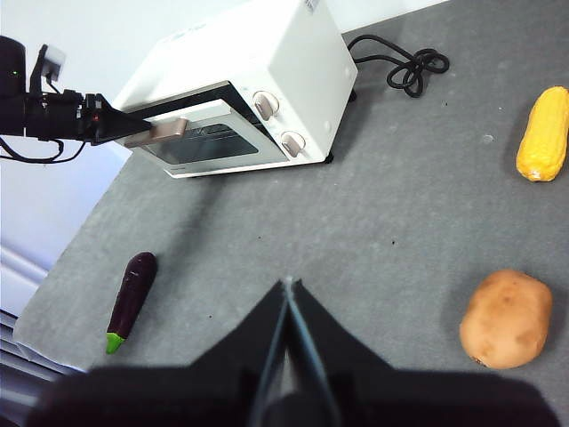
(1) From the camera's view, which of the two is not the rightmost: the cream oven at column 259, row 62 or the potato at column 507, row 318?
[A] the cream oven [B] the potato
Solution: [A]
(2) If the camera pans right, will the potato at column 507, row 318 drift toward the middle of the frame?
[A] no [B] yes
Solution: [B]
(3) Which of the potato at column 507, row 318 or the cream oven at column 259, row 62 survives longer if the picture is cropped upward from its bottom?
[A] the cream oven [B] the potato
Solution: [A]
